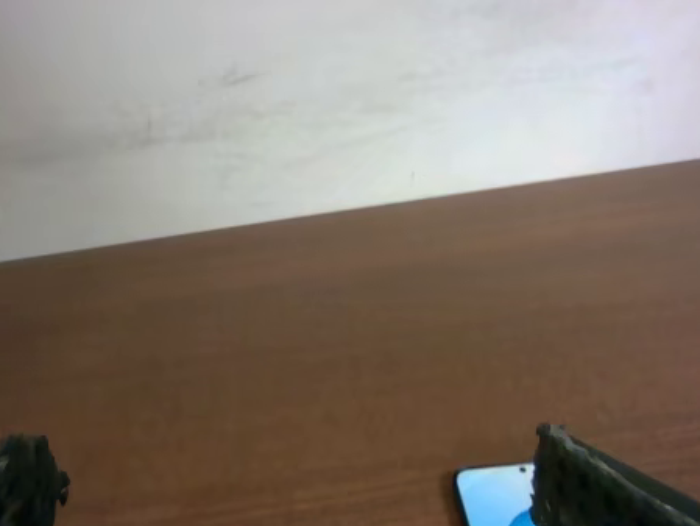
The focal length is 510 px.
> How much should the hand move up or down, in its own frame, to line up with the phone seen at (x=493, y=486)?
down: 0.140 meters
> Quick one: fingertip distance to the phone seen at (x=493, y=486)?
~0.211 meters
